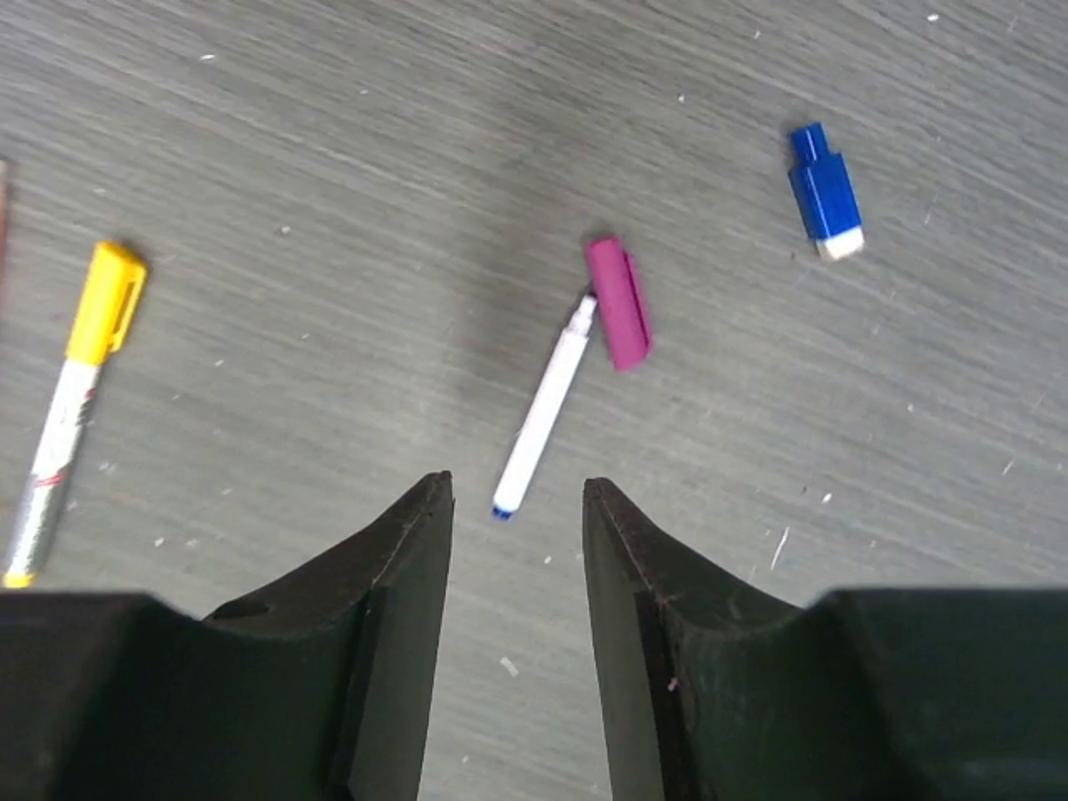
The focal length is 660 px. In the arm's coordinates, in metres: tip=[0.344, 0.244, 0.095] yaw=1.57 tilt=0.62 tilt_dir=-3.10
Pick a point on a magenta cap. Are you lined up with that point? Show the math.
Magenta cap: at (624, 317)
Spot straight below the gripper: (525, 405)
Gap right in the picture ~ 0.032 m
Gap up in the picture ~ 0.031 m
Picture right, in the arm's axes = (cos(yaw), sin(yaw)) = (cos(1.57), sin(1.57)) = (0.001, 1.000)
Picture up, in the arm's axes = (-sin(yaw), cos(yaw)) = (-1.000, 0.001)
Move = gap right * picture right + gap up * picture up = 0.032 * (0.001, 1.000) + 0.031 * (-1.000, 0.001) = (-0.031, 0.032) m
Goal = tip + move = (0.344, 0.244) + (-0.031, 0.032) = (0.313, 0.276) m
Length of the move = sqrt((-0.031)**2 + 0.032**2) = 0.045 m
Lined up (within 0.02 m)? 0.045 >= 0.02, so no
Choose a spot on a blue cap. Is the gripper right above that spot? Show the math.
Blue cap: at (821, 184)
Spot straight below the gripper: (525, 405)
Gap right in the picture ~ 0.088 m
Gap up in the picture ~ 0.071 m
Picture right, in the arm's axes = (cos(yaw), sin(yaw)) = (cos(1.57), sin(1.57)) = (0.001, 1.000)
Picture up, in the arm's axes = (-sin(yaw), cos(yaw)) = (-1.000, 0.001)
Move = gap right * picture right + gap up * picture up = 0.088 * (0.001, 1.000) + 0.071 * (-1.000, 0.001) = (-0.071, 0.088) m
Goal = tip + move = (0.344, 0.244) + (-0.071, 0.088) = (0.273, 0.332) m
Length of the move = sqrt((-0.071)**2 + 0.088**2) = 0.113 m
Lined up (within 0.02 m)? 0.113 >= 0.02, so no
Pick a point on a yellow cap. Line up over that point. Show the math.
Yellow cap: at (109, 296)
Spot straight below the gripper: (525, 405)
Gap right in the picture ~ -0.135 m
Gap up in the picture ~ 0.038 m
Picture right, in the arm's axes = (cos(yaw), sin(yaw)) = (cos(1.57), sin(1.57)) = (0.001, 1.000)
Picture up, in the arm's axes = (-sin(yaw), cos(yaw)) = (-1.000, 0.001)
Move = gap right * picture right + gap up * picture up = -0.135 * (0.001, 1.000) + 0.038 * (-1.000, 0.001) = (-0.038, -0.135) m
Goal = tip + move = (0.344, 0.244) + (-0.038, -0.135) = (0.306, 0.109) m
Length of the move = sqrt((-0.038)**2 + (-0.135)**2) = 0.140 m
Lined up already (within 0.02 m)? 0.140 >= 0.02, so no
